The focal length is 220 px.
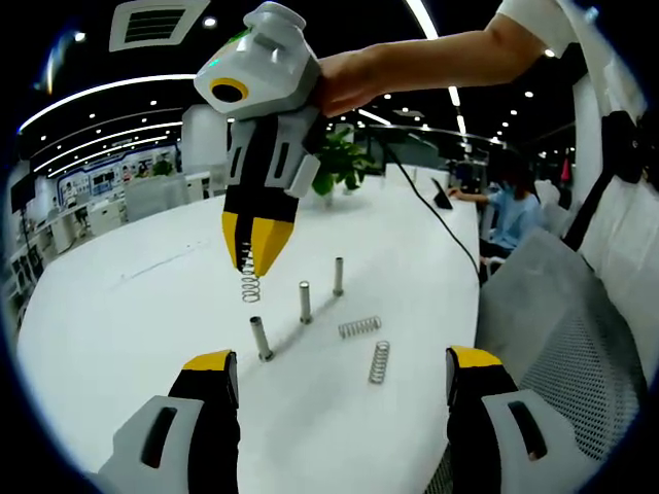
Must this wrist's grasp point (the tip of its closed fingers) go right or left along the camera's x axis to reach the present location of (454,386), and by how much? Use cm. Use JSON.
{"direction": "right", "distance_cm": 5.0}

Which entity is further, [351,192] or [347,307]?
[351,192]

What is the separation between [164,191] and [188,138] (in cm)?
431.4

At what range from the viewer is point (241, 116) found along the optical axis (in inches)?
5.55

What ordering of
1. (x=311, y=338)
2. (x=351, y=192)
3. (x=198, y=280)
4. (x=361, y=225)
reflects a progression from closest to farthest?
(x=311, y=338)
(x=198, y=280)
(x=361, y=225)
(x=351, y=192)

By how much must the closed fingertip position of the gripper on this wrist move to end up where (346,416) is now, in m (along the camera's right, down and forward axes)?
(0.004, 0.090, 0.042)

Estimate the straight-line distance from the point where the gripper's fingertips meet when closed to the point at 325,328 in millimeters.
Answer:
154

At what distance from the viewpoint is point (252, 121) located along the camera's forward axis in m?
0.147

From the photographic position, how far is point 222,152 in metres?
4.506

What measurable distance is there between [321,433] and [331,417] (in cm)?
2.0

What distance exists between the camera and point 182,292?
0.298 m

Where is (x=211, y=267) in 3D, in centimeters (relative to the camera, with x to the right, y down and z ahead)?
(-24.9, 2.9, 38.0)

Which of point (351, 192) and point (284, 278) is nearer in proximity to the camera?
point (284, 278)

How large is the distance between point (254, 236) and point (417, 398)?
211 millimetres

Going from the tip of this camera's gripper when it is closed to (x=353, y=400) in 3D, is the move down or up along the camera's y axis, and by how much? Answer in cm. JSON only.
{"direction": "down", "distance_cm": 8.3}

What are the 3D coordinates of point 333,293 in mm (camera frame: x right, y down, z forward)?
(-7, 64, 332)

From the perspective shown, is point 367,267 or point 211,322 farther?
point 367,267

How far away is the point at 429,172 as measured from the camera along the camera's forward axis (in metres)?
1.373

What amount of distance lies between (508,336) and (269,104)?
0.360 m

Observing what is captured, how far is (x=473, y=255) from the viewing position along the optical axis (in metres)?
0.477

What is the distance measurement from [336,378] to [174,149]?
21.014 ft

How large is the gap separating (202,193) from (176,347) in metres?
2.758

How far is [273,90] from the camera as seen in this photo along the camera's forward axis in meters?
0.105

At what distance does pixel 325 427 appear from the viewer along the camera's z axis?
146 mm

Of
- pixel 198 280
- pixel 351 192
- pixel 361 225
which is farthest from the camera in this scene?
pixel 351 192

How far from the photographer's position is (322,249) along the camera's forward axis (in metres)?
0.473

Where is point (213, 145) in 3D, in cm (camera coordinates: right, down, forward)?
(-302.5, -259.8, 424.2)
